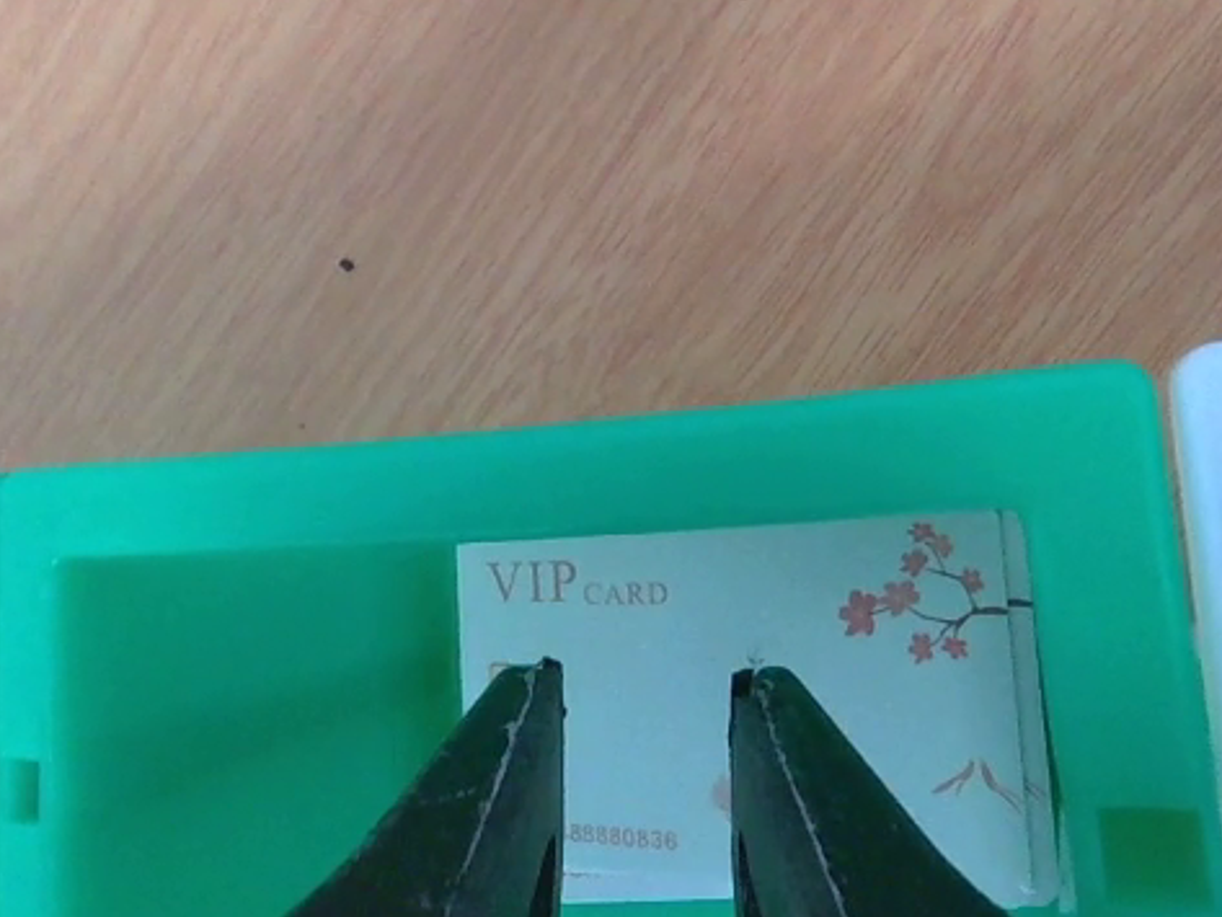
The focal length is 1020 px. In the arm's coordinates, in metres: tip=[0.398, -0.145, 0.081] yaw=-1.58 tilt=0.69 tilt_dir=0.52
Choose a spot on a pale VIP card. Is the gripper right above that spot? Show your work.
Pale VIP card: pixel (890, 613)
Where the gripper would land: (794, 645)
Error right in the image: about 0.013 m
Error up in the image: about 0.005 m
Image right, in the arm's axes = (cos(yaw), sin(yaw)) = (cos(-1.58), sin(-1.58)) = (-0.009, -1.000)
Image up, in the arm's axes = (-sin(yaw), cos(yaw)) = (1.000, -0.009)
Move = error right * image right + error up * image up = 0.013 * (-0.009, -1.000) + 0.005 * (1.000, -0.009) = (0.005, -0.013) m
New position = tip + move = (0.398, -0.145) + (0.005, -0.013) = (0.403, -0.158) m
Distance to move = sqrt(0.005^2 + (-0.013)^2) = 0.014 m
Lined up (within 0.02 m)? 0.014 < 0.02, so yes
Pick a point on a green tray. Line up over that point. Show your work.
Green tray: pixel (125, 693)
Where the gripper would land: (794, 645)
Error right in the image: about -0.062 m
Error up in the image: about -0.001 m
Image right, in the arm's axes = (cos(yaw), sin(yaw)) = (cos(-1.58), sin(-1.58)) = (-0.009, -1.000)
Image up, in the arm's axes = (-sin(yaw), cos(yaw)) = (1.000, -0.009)
Move = error right * image right + error up * image up = -0.062 * (-0.009, -1.000) + (-0.001) * (1.000, -0.009) = (0.000, 0.062) m
New position = tip + move = (0.398, -0.145) + (0.000, 0.062) = (0.398, -0.083) m
Distance to move = sqrt(0.000^2 + 0.062^2) = 0.062 m
Lined up before the move (within 0.02 m)? 0.062 >= 0.02, so no
